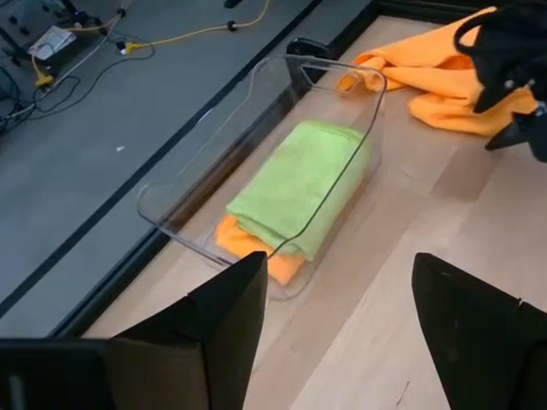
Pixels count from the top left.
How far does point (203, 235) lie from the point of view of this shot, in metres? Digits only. 0.46
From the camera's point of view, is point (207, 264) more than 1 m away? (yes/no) no
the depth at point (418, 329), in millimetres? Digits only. 322
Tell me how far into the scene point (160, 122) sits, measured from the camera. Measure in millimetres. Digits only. 2121
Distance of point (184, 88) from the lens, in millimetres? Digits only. 2242
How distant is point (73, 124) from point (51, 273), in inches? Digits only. 42
